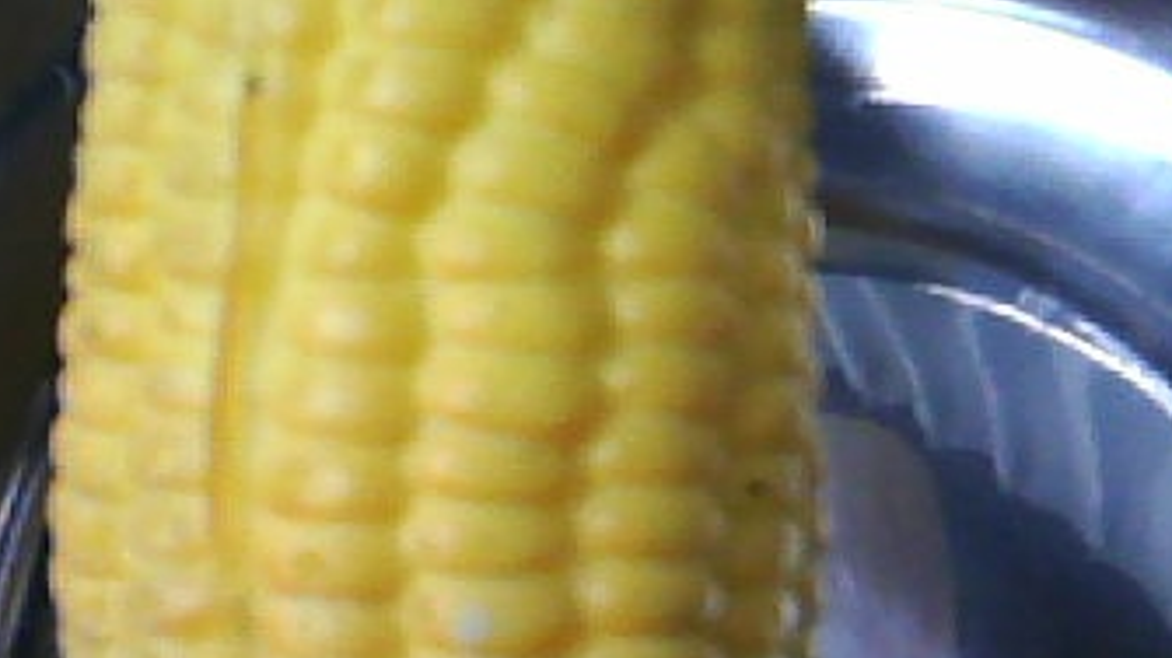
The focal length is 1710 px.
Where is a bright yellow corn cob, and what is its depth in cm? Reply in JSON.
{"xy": [439, 460], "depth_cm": 8.2}
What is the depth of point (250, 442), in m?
0.085
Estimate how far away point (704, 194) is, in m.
0.087
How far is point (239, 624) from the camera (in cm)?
8.5
